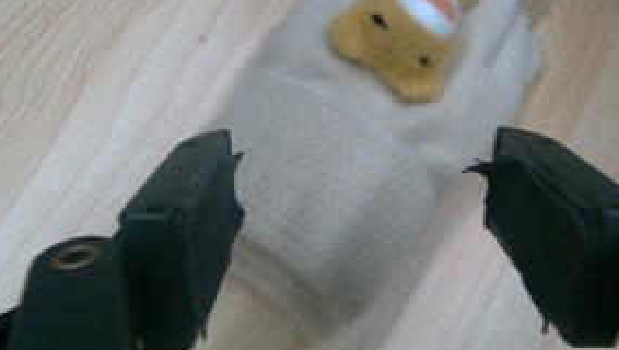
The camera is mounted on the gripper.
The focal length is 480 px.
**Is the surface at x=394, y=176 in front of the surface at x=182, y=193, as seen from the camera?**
no

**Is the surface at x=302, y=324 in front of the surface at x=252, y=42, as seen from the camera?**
yes

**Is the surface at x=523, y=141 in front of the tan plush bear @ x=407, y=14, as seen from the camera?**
yes

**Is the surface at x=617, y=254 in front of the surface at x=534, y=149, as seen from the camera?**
yes

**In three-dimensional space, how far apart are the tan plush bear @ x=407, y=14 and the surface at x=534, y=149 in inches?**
2.8 in

